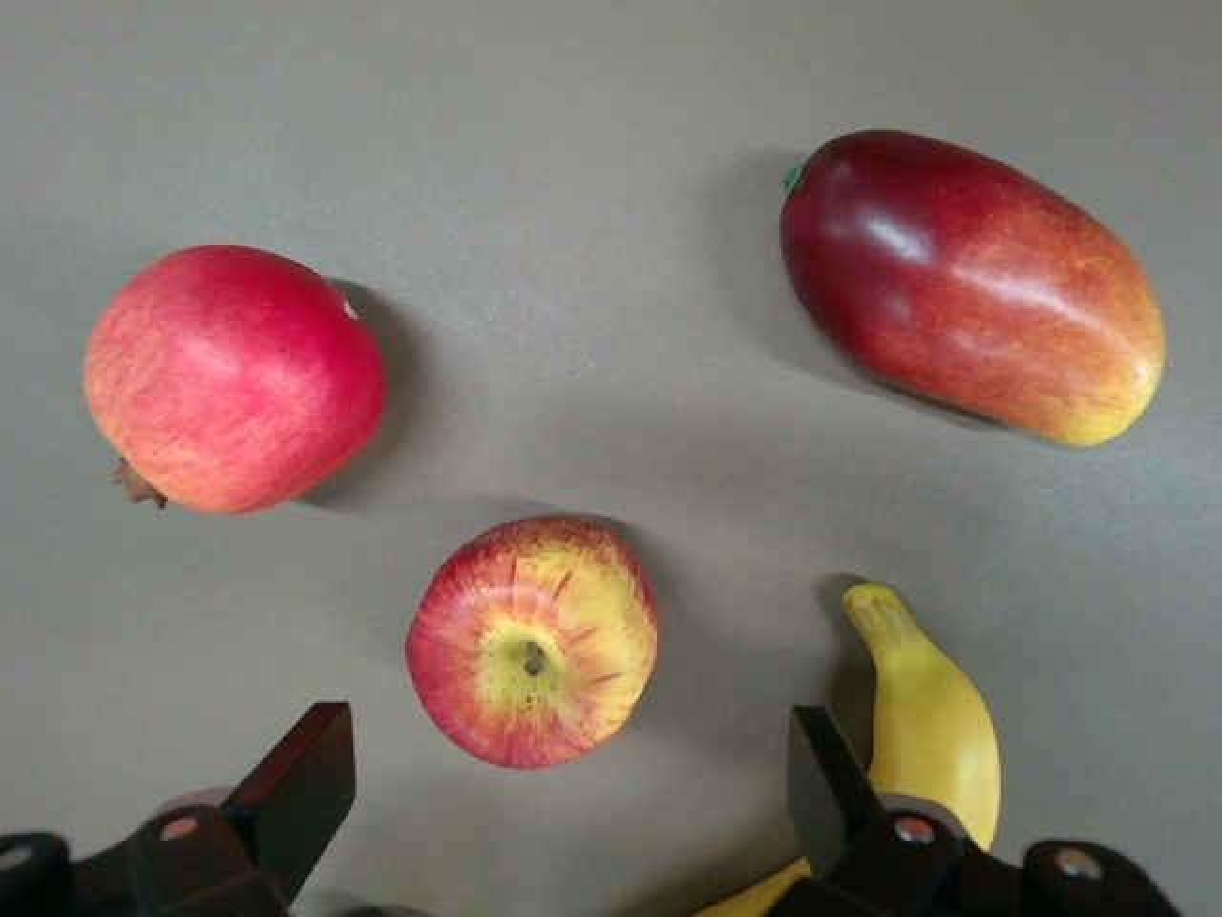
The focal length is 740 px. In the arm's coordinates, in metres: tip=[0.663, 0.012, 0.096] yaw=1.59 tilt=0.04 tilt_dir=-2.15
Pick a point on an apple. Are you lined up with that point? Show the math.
Apple: pixel (533, 640)
Going straight down, the gripper lands at: (583, 688)
Offset right in the picture ≈ -0.015 m
Offset up in the picture ≈ 0.010 m
Picture right, in the arm's axes = (cos(yaw), sin(yaw)) = (cos(1.59), sin(1.59)) = (-0.019, 1.000)
Picture up, in the arm's axes = (-sin(yaw), cos(yaw)) = (-1.000, -0.019)
Move = offset right · picture right + offset up · picture up = -0.015 · (-0.019, 1.000) + 0.010 · (-1.000, -0.019) = (-0.010, -0.015) m
New position = tip + move = (0.663, 0.012) + (-0.010, -0.015) = (0.653, -0.003) m
Length of the move = √((-0.010)² + (-0.015)²) = 0.018 m
Lined up (within 0.02 m)? 0.018 < 0.02, so yes
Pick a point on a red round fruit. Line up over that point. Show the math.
Red round fruit: pixel (233, 377)
Going straight down, the gripper lands at: (583, 688)
Offset right in the picture ≈ -0.088 m
Offset up in the picture ≈ 0.085 m
Picture right, in the arm's axes = (cos(yaw), sin(yaw)) = (cos(1.59), sin(1.59)) = (-0.019, 1.000)
Picture up, in the arm's axes = (-sin(yaw), cos(yaw)) = (-1.000, -0.019)
Move = offset right · picture right + offset up · picture up = -0.088 · (-0.019, 1.000) + 0.085 · (-1.000, -0.019) = (-0.083, -0.090) m
New position = tip + move = (0.663, 0.012) + (-0.083, -0.090) = (0.580, -0.078) m
Length of the move = √((-0.083)² + (-0.090)²) = 0.122 m
Lined up before moving (within 0.02 m)? 0.122 ≥ 0.02, so no
